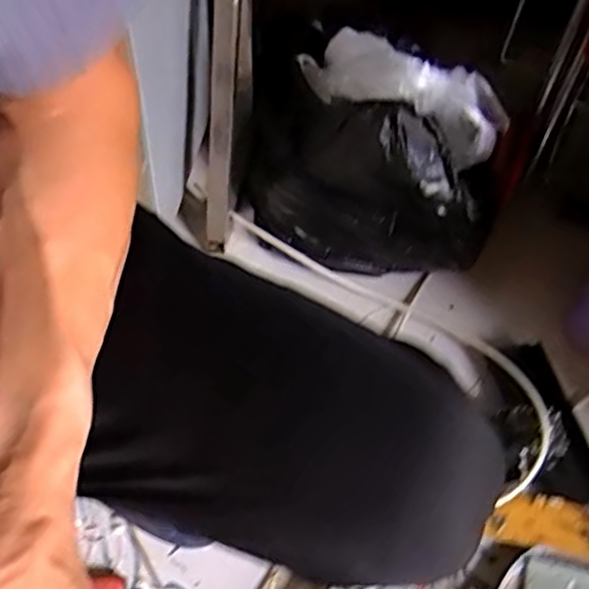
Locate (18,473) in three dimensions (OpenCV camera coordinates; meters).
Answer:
(-0.118, 0.077, 0.288)

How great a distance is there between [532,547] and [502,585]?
50 millimetres

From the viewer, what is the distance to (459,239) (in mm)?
785

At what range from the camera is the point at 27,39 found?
28.8cm

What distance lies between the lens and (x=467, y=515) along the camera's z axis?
1.114 feet

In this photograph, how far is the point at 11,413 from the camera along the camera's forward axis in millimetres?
311

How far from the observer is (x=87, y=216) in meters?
0.356

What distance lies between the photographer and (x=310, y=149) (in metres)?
0.786

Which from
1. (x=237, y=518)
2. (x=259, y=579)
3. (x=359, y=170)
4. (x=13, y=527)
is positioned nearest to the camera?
(x=13, y=527)

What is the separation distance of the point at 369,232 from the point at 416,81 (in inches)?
9.08

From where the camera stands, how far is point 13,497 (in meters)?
0.280

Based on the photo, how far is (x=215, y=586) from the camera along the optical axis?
27.02 inches

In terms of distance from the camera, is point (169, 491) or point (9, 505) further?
point (169, 491)

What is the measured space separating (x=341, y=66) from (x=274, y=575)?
1.713 feet

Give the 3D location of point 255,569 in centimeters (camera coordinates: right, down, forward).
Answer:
(-4.1, 28.3, 69.8)

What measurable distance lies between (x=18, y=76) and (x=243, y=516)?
0.248 meters

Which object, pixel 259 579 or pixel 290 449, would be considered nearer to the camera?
pixel 290 449

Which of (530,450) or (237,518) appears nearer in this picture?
(237,518)

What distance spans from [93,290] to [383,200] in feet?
1.616

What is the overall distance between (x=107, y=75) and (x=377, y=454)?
0.256 metres

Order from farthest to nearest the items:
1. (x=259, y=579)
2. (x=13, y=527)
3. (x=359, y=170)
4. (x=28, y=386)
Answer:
(x=359, y=170)
(x=259, y=579)
(x=28, y=386)
(x=13, y=527)

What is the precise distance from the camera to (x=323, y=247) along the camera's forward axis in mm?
869

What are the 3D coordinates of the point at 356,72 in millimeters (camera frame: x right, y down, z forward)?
(61, -218, 678)
